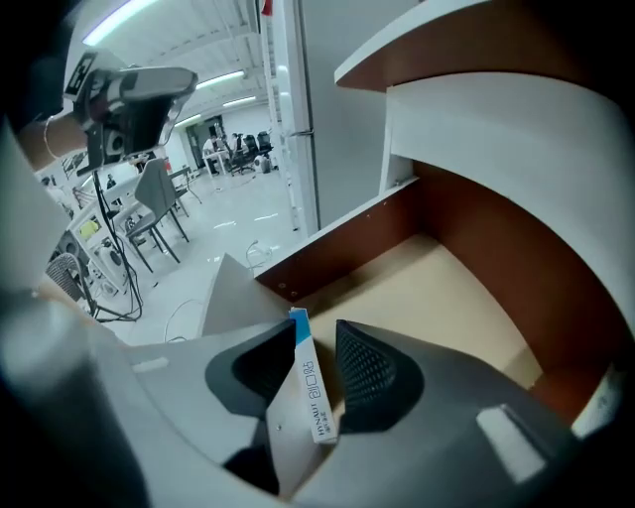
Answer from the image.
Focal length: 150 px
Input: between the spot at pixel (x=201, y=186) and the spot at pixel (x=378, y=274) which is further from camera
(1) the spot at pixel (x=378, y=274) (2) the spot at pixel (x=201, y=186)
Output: (2)
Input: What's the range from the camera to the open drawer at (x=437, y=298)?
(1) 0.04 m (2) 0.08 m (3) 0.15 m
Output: (3)
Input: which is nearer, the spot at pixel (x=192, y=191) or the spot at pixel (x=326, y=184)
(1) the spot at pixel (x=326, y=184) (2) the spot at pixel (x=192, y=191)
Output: (1)
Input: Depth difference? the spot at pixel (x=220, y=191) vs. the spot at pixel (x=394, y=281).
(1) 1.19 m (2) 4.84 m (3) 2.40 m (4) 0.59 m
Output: (3)
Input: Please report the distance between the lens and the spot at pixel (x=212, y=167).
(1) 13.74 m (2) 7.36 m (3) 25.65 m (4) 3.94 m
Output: (4)
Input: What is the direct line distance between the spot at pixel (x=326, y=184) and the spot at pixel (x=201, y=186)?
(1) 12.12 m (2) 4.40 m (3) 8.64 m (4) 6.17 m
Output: (2)
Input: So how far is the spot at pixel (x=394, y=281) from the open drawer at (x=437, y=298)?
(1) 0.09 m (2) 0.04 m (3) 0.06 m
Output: (3)
